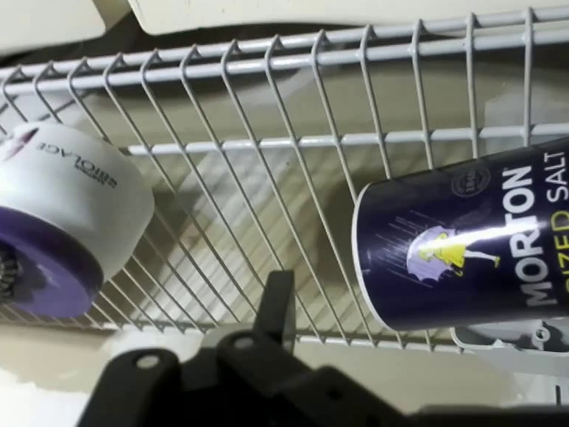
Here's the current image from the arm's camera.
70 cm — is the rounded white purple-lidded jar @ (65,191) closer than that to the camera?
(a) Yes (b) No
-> a
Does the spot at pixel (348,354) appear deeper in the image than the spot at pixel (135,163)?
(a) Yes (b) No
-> a
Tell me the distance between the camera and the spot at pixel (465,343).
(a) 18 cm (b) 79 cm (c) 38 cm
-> c
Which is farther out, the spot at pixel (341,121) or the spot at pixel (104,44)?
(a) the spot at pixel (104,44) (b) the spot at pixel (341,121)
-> a
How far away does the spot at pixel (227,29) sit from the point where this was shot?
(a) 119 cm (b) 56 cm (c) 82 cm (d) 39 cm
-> b
